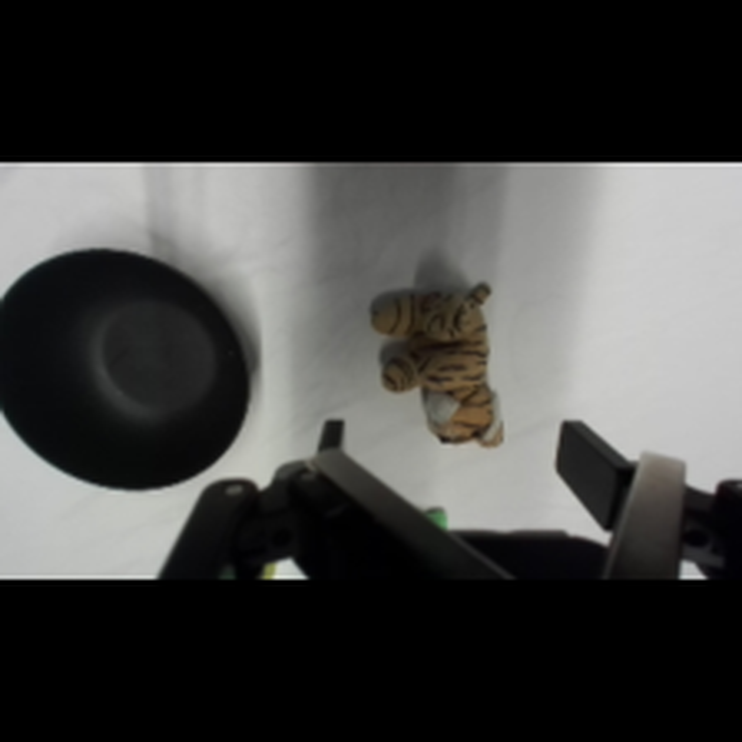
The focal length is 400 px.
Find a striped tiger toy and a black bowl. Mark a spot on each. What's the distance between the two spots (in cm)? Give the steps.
Striped tiger toy: pixel (442, 362), depth ≈ 28.2 cm
Black bowl: pixel (124, 366), depth ≈ 33.5 cm
Difference in the image plane ≈ 25.6 cm
Depth difference = 33.5 - 28.2 = 5.3 cm
Total distance = sqrt(difference in the image plane^2 + depth difference^2) = sqrt(25.6^2 + 5.3^2) = 26.1 cm
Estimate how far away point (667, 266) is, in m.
0.348
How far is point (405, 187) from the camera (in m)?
0.316
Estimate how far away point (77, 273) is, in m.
0.284
